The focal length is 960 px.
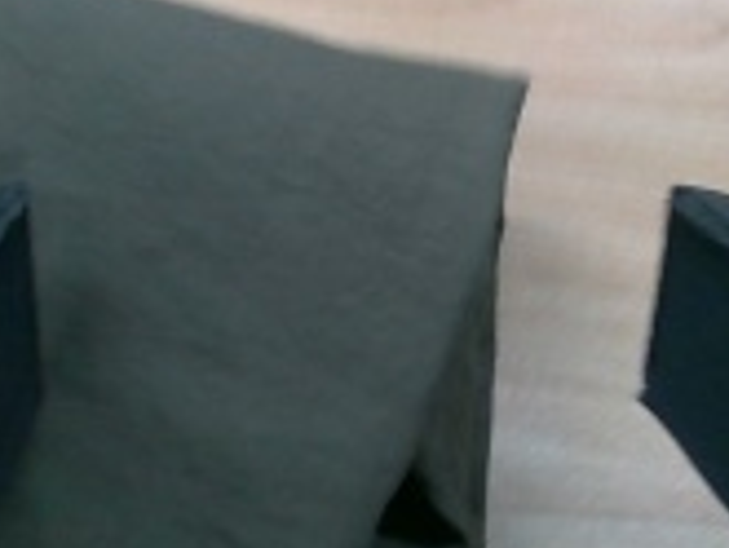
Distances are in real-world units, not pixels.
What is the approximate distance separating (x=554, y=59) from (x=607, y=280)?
1.87 inches

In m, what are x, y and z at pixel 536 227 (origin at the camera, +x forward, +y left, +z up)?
(0.164, -0.028, 0.008)

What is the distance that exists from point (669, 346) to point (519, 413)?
0.052 metres

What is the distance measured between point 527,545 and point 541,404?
2.1 cm

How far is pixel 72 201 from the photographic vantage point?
112 mm

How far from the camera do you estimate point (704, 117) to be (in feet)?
0.592

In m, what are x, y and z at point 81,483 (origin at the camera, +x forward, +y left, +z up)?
(0.098, 0.029, -0.021)

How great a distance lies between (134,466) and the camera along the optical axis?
9.9cm

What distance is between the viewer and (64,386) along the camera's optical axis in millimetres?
104

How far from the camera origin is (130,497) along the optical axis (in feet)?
0.321

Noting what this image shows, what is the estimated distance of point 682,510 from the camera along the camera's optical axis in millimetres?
143

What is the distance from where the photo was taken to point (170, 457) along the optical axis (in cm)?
9.9

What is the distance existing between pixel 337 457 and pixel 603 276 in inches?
2.95

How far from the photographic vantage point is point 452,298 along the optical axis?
0.385 ft

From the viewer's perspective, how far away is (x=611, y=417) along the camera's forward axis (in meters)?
0.149

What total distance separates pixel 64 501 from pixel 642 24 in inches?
5.71

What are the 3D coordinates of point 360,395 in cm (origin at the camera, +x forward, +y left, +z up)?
(10.5, 0.1, -1.3)
